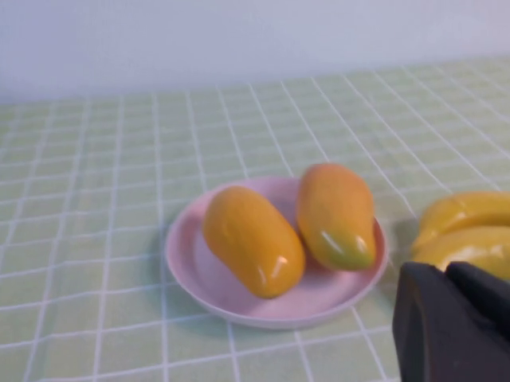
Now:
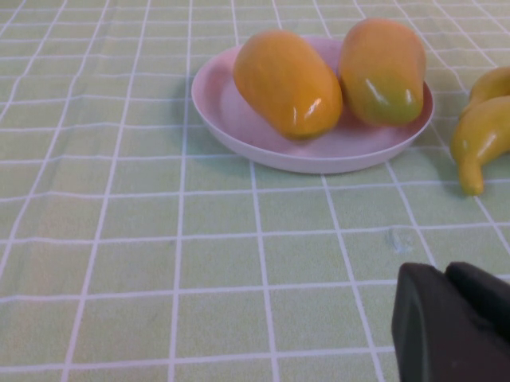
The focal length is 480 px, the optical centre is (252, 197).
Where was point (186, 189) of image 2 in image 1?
[169, 360]
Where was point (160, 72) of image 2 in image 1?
[135, 225]
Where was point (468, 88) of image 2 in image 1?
[418, 214]
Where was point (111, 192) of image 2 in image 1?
[98, 372]
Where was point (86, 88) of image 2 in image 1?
[67, 252]
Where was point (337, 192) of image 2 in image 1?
[310, 347]
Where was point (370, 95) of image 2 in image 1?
[327, 248]
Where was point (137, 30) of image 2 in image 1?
[110, 178]
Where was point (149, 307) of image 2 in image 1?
out of view
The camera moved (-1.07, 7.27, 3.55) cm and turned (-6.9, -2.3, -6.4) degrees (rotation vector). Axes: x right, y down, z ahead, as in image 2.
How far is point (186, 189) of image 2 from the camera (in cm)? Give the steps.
Match in image 1: (169, 360)
Lens distortion: small
Without the rotation = (169, 360) rotated by (6.9, 2.3, 6.4) degrees = (177, 288)
Disparity in y = 288 - 189 = 99 px
Pixels from centre = 288 - 197 = 91 px
Depth = (focal length * move down - pixels from centre * move ahead) / disparity = (480 * 7.27 - 91 * 3.55) / 99 = (3489.6 - 323.05) / 99 = 3166.55 / 99 = 32.0 cm
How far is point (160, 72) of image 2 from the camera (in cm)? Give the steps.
Match in image 1: (135, 225)
Lens distortion: small
Without the rotation = (135, 225) rotated by (6.9, 2.3, 6.4) degrees = (156, 155)
Disparity in y = 155 - 72 = 83 px
Pixels from centre = 155 - 197 = -42 px
Depth = (focal length * move down - pixels from centre * move ahead) / disparity = (480 * 7.27 - (-42) * 3.55) / 83 = (3489.6 - (-149.1)) / 83 = 3638.7 / 83 = 43.8 cm
